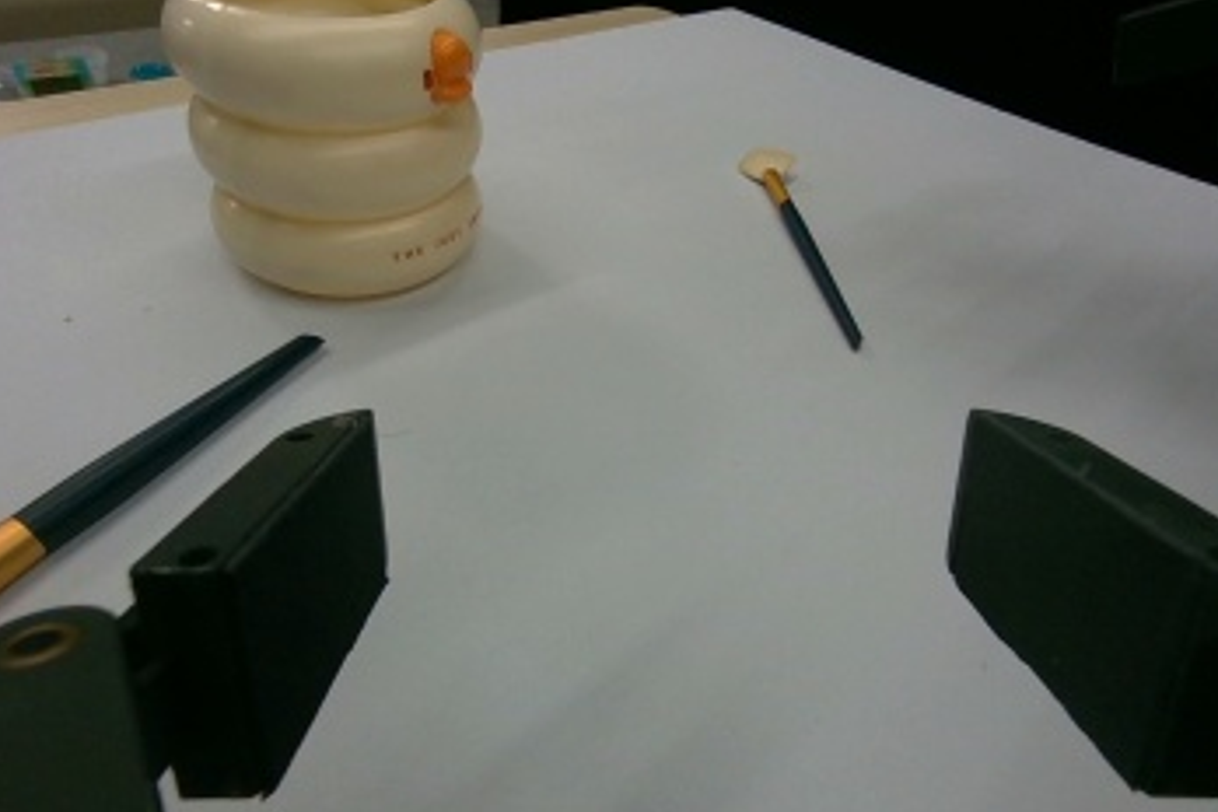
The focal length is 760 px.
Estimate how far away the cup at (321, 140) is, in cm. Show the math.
Real size ≈ 9.5 cm
Endpoints: (190, 140), (477, 140)
Size in pixels = 477 - 190 = 287 px
Depth = focal length * real size / size in pixels = 760 * 9.5 / 287 = 25.2 cm
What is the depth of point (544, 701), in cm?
18.0
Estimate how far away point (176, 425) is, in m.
0.221
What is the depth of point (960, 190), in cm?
42.2
